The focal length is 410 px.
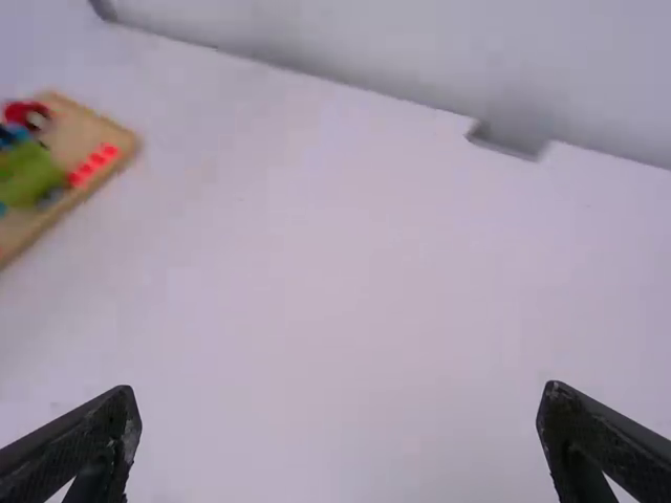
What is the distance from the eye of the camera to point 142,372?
30.5cm

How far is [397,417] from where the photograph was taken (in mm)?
248

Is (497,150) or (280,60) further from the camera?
(280,60)

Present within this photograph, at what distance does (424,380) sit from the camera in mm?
257

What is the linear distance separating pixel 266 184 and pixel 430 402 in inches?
9.61

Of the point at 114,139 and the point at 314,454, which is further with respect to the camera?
the point at 114,139

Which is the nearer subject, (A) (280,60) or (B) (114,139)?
(B) (114,139)

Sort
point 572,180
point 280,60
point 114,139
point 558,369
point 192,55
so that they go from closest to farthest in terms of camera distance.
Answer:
point 558,369
point 572,180
point 114,139
point 280,60
point 192,55

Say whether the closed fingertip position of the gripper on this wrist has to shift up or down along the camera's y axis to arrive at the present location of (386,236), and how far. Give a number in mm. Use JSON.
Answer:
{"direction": "up", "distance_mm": 51}

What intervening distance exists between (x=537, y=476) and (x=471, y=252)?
14.7 centimetres

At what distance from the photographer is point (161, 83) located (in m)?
0.550

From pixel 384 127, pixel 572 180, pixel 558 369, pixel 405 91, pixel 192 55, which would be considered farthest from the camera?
pixel 192 55

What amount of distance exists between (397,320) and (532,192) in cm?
14.9

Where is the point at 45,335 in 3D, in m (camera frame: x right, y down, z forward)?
(-0.247, 0.067, 0.345)

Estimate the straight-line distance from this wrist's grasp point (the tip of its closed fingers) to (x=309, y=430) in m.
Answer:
0.177

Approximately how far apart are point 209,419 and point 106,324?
0.135 m

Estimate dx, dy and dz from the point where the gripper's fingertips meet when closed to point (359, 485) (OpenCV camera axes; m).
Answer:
(0.012, 0.095, 0.137)

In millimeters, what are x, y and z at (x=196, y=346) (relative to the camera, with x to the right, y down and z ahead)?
(-105, 67, 307)

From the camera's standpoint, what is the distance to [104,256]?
0.385 m

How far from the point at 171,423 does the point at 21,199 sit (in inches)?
12.15

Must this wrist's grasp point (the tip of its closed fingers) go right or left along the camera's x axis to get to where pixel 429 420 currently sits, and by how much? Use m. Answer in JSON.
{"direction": "right", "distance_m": 0.054}

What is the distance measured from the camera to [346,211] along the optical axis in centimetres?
35.0

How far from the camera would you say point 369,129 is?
403mm

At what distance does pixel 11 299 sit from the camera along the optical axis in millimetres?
380

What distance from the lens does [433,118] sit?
15.44 inches

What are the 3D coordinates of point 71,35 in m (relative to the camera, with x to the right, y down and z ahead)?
(-0.455, -0.381, 0.699)

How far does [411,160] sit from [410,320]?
0.155m
